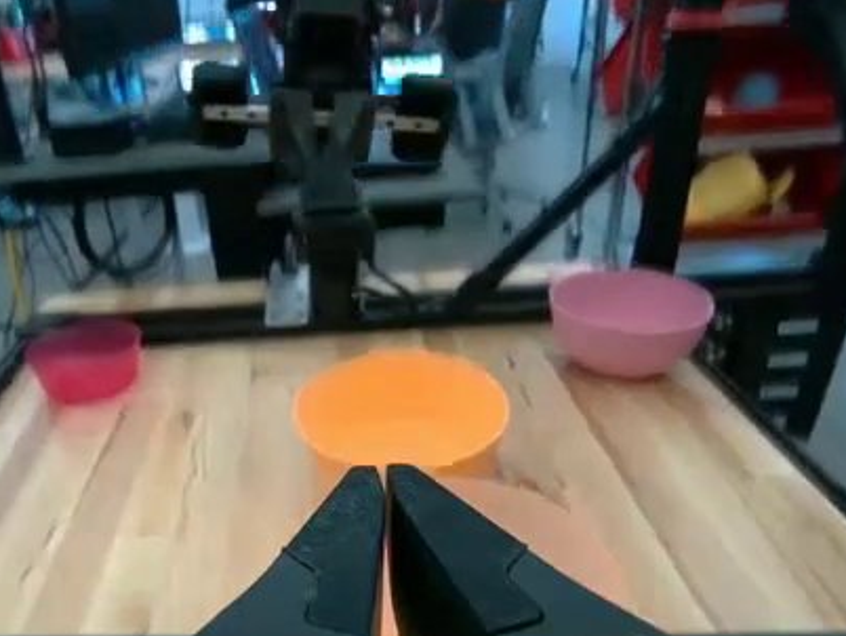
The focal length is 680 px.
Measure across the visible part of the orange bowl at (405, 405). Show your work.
True size: about 16.7 cm
Edge pixels: (295, 405), (507, 415)
Size in pixels = sqrt((507 - 295)^2 + (415 - 405)^2) = 212 px
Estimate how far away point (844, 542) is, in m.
0.470
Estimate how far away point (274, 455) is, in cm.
60.2
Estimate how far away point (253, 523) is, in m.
0.527
